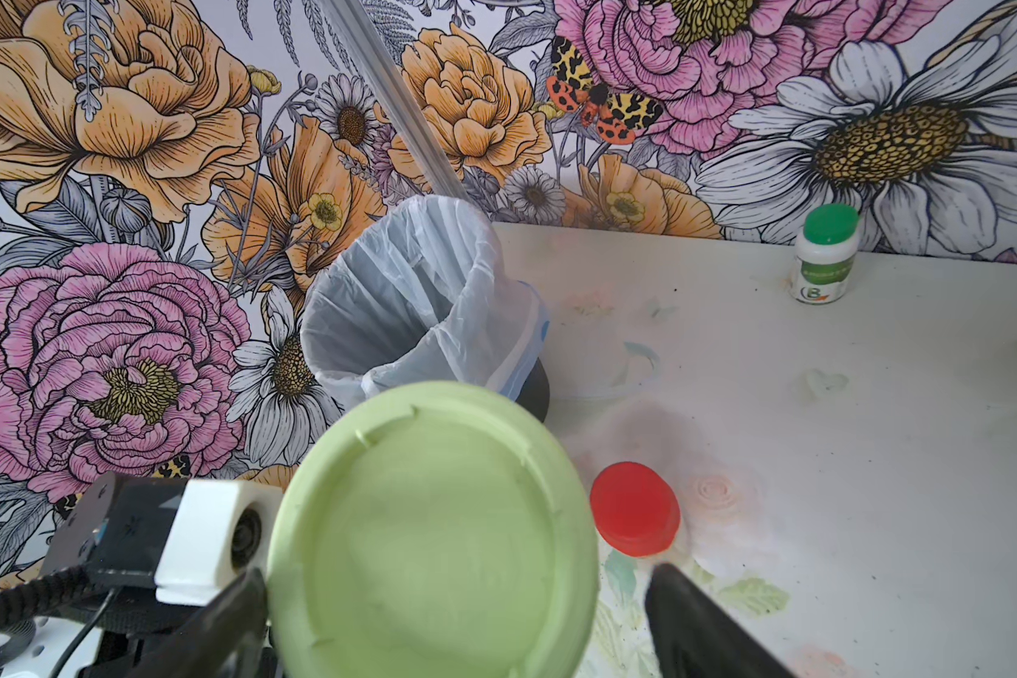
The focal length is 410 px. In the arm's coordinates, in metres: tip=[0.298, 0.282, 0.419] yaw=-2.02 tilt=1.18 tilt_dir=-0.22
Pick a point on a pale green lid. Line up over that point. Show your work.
Pale green lid: at (434, 537)
Going straight down, the gripper lands at: (459, 583)
Error right in the picture ≈ -0.002 m
Error up in the picture ≈ 0.008 m
Picture right, in the arm's axes = (cos(yaw), sin(yaw)) = (cos(-2.02), sin(-2.02)) = (-0.434, -0.901)
Picture up, in the arm's axes = (-sin(yaw), cos(yaw)) = (0.901, -0.434)
Move = error right * picture right + error up * picture up = -0.002 * (-0.434, -0.901) + 0.008 * (0.901, -0.434) = (0.008, -0.002) m
New position = tip + move = (0.298, 0.282) + (0.008, -0.002) = (0.306, 0.280) m
Length of the move = sqrt(0.008^2 + (-0.002)^2) = 0.008 m
Lined up before moving (within 0.02 m)? 0.008 < 0.02, so yes
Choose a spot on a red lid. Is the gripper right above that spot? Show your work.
Red lid: at (635, 509)
Going straight down, the gripper lands at: (459, 583)
Error right in the picture ≈ 0.013 m
Error up in the picture ≈ 0.093 m
Picture right, in the arm's axes = (cos(yaw), sin(yaw)) = (cos(-2.02), sin(-2.02)) = (-0.434, -0.901)
Picture up, in the arm's axes = (-sin(yaw), cos(yaw)) = (0.901, -0.434)
Move = error right * picture right + error up * picture up = 0.013 * (-0.434, -0.901) + 0.093 * (0.901, -0.434) = (0.078, -0.052) m
New position = tip + move = (0.298, 0.282) + (0.078, -0.052) = (0.376, 0.230) m
Length of the move = sqrt(0.078^2 + (-0.052)^2) = 0.094 m
Lined up (within 0.02 m)? 0.094 >= 0.02, so no
